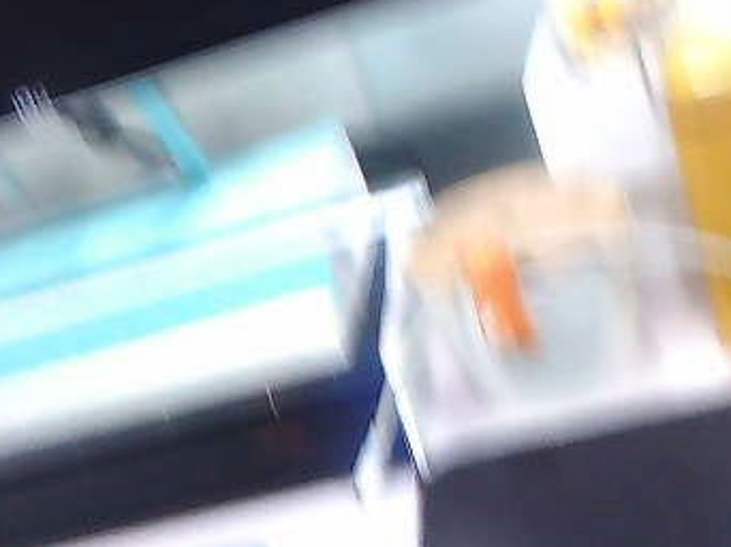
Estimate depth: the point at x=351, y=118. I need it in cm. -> approx. 65.3cm
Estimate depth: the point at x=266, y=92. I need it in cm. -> approx. 64.9cm
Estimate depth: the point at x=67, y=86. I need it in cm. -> approx. 47.0cm
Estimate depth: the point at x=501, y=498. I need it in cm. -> approx. 39.1cm
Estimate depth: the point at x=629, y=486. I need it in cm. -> approx. 37.5cm
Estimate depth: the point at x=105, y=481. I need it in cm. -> approx. 45.3cm
